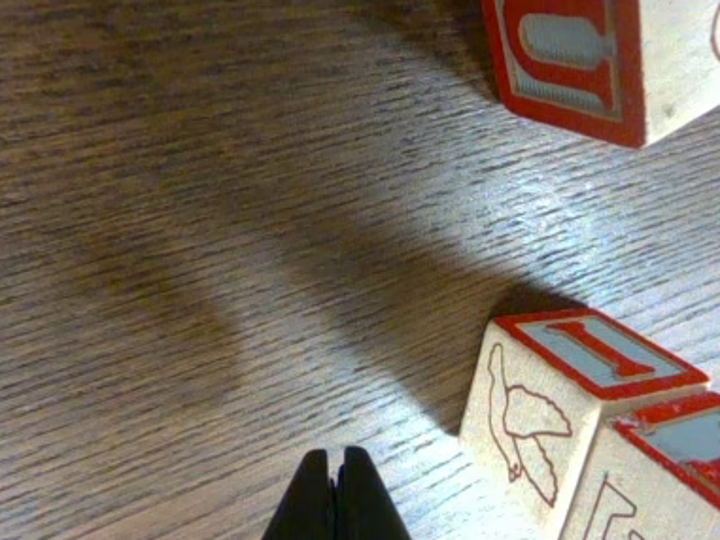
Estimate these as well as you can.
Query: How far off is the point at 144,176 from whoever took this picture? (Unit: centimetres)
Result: ~8.3 centimetres
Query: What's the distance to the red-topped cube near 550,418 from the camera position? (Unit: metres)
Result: ~0.108 metres
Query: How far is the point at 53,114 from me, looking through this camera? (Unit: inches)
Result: ~2.9 inches
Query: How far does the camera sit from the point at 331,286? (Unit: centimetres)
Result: ~10.3 centimetres
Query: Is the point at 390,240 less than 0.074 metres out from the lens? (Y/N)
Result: N
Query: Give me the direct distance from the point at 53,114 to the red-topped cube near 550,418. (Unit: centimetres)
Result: ~9.1 centimetres
